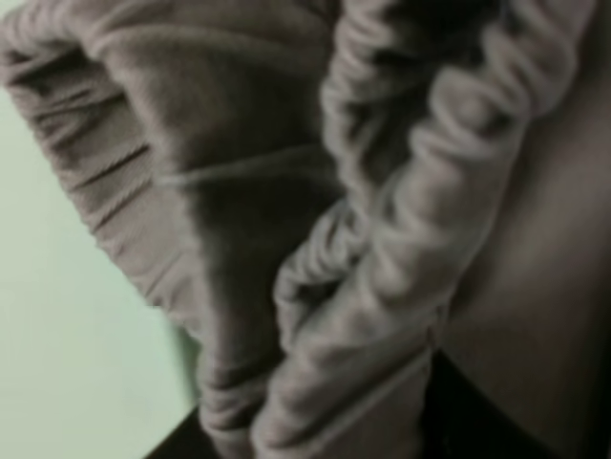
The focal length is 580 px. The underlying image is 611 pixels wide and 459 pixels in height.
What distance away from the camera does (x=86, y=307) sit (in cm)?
20.5

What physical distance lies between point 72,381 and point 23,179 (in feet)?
0.246

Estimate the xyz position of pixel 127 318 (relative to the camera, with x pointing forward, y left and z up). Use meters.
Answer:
(0.205, 0.062, -0.032)

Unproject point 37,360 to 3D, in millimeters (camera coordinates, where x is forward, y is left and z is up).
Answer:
(213, 97, -49)

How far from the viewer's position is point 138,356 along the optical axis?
0.684 ft

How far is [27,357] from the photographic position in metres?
0.212

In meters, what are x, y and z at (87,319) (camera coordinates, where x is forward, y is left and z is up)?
(0.207, 0.077, -0.033)

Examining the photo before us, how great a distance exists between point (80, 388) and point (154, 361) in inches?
1.20

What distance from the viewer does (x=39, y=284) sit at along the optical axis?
204 millimetres

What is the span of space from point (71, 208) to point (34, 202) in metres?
0.013

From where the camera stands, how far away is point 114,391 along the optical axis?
0.213 meters

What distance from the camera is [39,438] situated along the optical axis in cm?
22.2

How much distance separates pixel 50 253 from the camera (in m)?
0.201

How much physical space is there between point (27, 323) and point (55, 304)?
14mm

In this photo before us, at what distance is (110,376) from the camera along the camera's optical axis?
21.2 cm

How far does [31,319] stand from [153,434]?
61 mm

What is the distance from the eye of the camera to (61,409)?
21.7 cm
